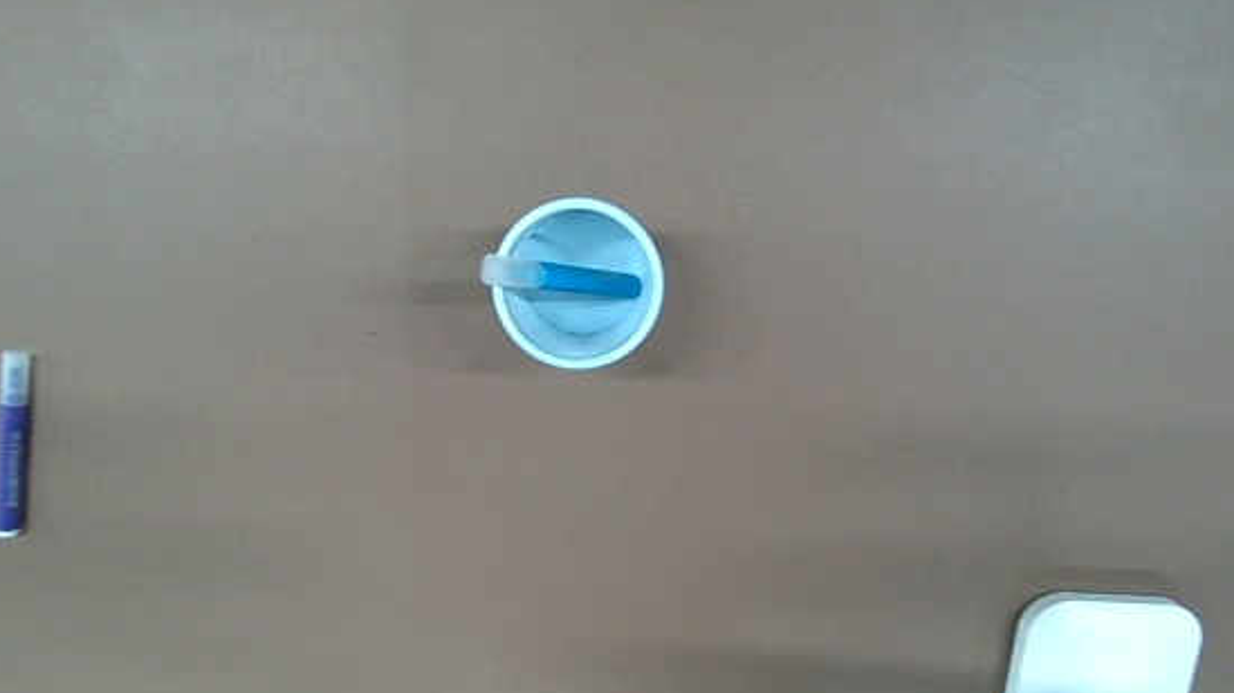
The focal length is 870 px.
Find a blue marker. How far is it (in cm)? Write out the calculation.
Pixel: (14, 427)
Opposite edges: (9, 537), (17, 351)
Span in pixels = √((17 − 9)² + (537 − 351)²) = 186 px
Actual span ≈ 13.2 cm
Depth = focal length × actual span ÷ span in pixels = 870 × 13.2 ÷ 186 = 61.7 cm
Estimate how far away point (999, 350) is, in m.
0.557
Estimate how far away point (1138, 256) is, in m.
0.539
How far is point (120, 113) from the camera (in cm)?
53.7
